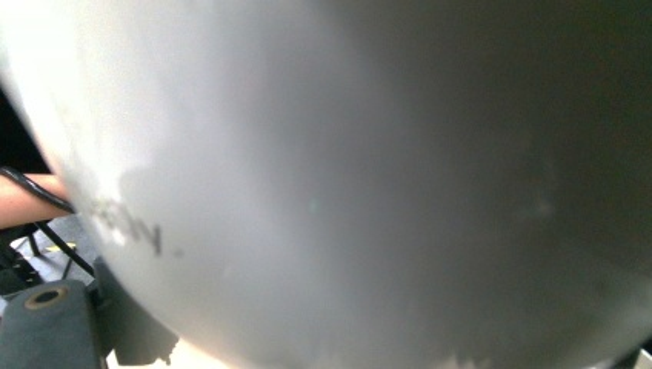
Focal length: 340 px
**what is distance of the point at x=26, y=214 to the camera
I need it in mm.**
417 mm

